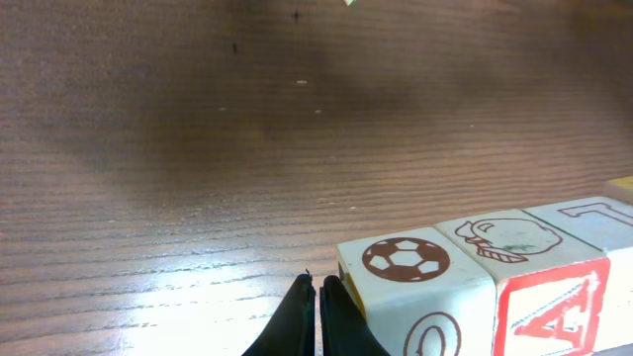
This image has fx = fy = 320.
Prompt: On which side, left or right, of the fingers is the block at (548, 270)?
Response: The lateral correction needed for the block at (548, 270) is to the right.

